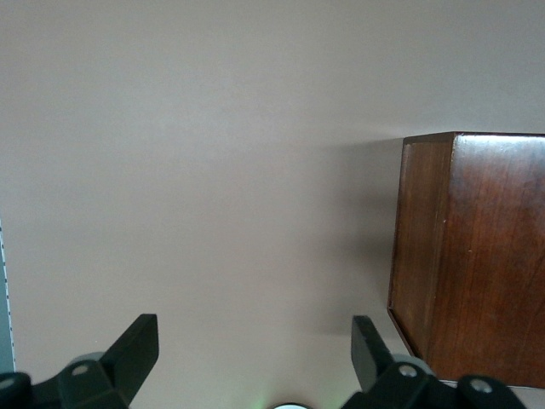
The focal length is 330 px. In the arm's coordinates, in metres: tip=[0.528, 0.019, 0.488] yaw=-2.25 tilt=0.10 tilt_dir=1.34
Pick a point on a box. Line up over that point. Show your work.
Box: at (472, 281)
Going straight down, the gripper lands at: (291, 207)
Offset right in the image ~ 0.247 m
Offset up in the image ~ -0.075 m
Image right, in the arm's axes = (cos(yaw), sin(yaw)) = (cos(-2.25), sin(-2.25)) = (-0.628, -0.778)
Image up, in the arm's axes = (-sin(yaw), cos(yaw)) = (0.778, -0.628)
Move = offset right * image right + offset up * image up = 0.247 * (-0.628, -0.778) + (-0.075) * (0.778, -0.628) = (-0.213, -0.145) m
Target = tip + move = (0.528, 0.019) + (-0.213, -0.145) = (0.315, -0.126) m
Length of the move = sqrt((-0.213)**2 + (-0.145)**2) = 0.258 m
Already lined up (within 0.02 m)? 0.258 >= 0.02, so no
